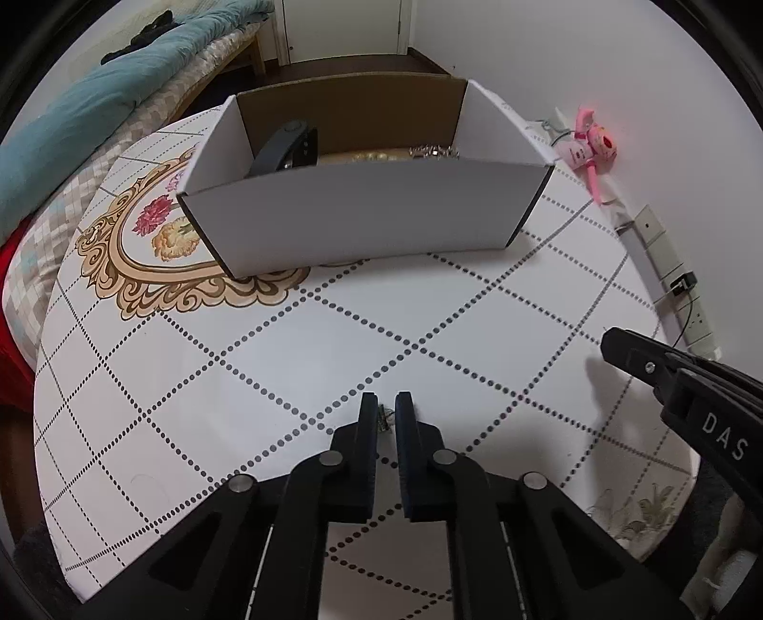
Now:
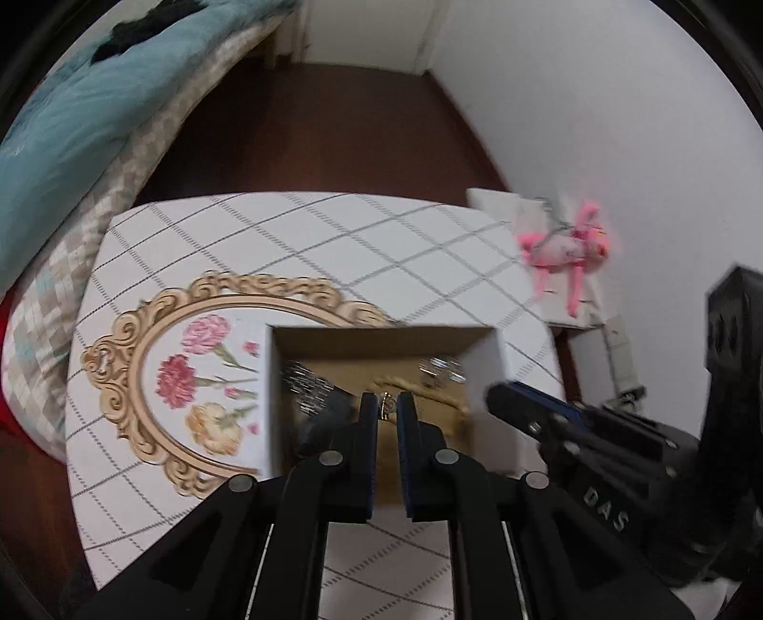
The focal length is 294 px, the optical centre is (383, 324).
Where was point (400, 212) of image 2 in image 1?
hidden
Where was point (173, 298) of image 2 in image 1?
[166, 166]
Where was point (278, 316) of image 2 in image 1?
hidden
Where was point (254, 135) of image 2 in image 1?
hidden
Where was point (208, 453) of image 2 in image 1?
[163, 260]
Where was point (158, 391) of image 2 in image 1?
[134, 229]
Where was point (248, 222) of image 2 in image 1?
hidden
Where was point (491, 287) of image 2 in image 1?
hidden
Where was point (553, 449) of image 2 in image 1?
on the gripper
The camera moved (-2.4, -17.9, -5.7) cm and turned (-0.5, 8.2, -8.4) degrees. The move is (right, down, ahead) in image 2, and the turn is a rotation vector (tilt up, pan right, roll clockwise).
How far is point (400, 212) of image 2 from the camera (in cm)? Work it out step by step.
Same point in image 1: hidden, so can't triangulate
Estimated depth ≈ 33.7 cm
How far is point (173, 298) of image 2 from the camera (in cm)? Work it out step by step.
Same point in image 1: (166, 166)
Lens distortion: too large to triangulate
Estimated depth ≈ 23.5 cm
